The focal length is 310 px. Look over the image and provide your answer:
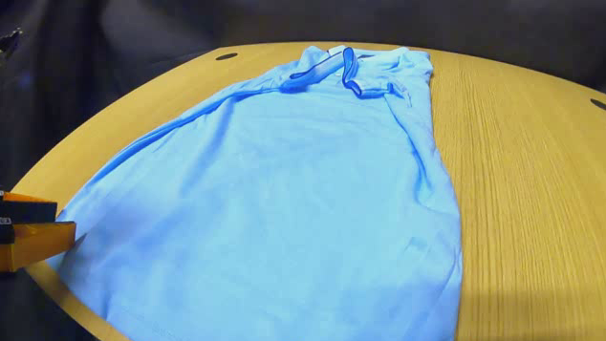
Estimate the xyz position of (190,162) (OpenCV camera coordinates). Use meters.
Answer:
(-0.118, -0.013, 0.305)

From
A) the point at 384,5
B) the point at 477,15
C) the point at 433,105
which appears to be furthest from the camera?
the point at 384,5

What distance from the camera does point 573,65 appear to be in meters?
0.472

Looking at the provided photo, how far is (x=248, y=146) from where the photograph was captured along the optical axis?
0.315 meters

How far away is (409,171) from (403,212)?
0.174ft

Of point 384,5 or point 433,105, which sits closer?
point 433,105

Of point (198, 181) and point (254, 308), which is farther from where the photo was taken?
point (198, 181)

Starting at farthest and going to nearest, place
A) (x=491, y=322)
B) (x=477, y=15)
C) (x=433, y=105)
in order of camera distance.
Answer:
(x=477, y=15), (x=433, y=105), (x=491, y=322)

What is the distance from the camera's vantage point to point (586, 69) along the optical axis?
45.8cm

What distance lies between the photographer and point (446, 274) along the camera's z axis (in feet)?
0.516

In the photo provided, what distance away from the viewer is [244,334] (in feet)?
0.497

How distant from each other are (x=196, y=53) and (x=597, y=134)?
36.99 inches

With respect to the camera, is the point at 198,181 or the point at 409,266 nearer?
the point at 409,266

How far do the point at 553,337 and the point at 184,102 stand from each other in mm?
554

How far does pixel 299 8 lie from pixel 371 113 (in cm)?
53.6

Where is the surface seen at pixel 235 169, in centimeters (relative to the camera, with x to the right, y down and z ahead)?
(-6.4, -0.3, 28.4)

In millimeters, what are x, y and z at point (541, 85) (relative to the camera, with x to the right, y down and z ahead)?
(437, -221, 445)

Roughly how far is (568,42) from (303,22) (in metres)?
0.637

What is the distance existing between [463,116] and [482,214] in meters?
0.184

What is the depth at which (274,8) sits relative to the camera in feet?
2.339

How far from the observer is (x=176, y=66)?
2.651 ft

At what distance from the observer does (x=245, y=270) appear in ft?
0.621

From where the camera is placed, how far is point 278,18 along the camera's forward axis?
2.392 feet
